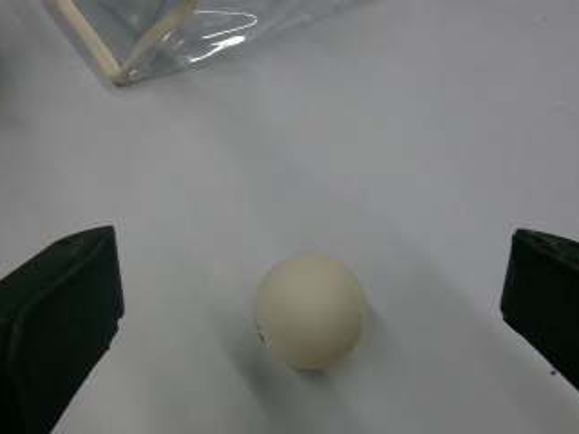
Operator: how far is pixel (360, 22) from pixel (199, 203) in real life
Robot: Approx. 189 millimetres.
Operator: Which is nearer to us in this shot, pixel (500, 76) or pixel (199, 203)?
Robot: Pixel (199, 203).
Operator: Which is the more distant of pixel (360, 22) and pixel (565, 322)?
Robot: Pixel (360, 22).
